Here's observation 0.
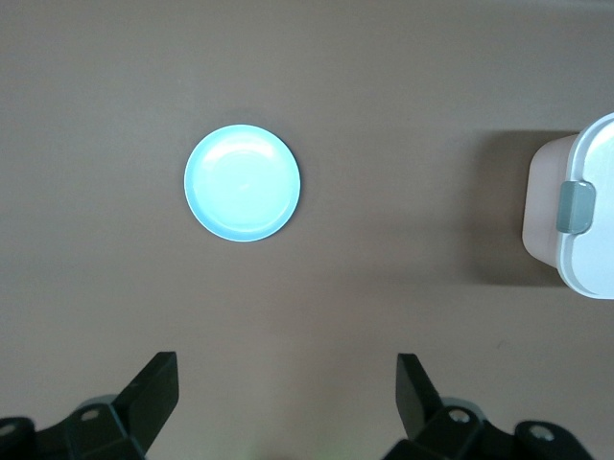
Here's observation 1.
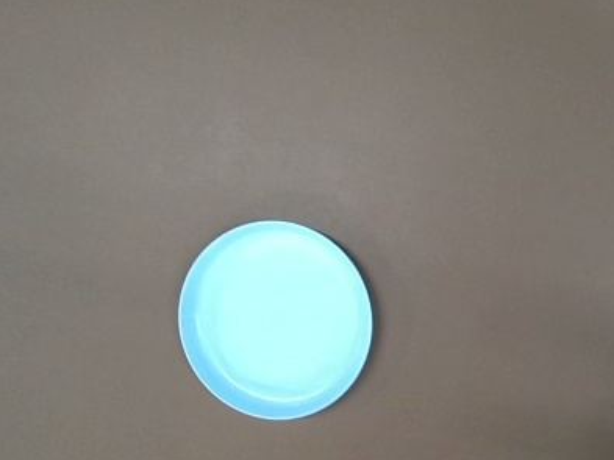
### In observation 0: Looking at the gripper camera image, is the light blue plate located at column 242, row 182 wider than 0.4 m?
no

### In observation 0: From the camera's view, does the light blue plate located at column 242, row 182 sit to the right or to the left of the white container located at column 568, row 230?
left

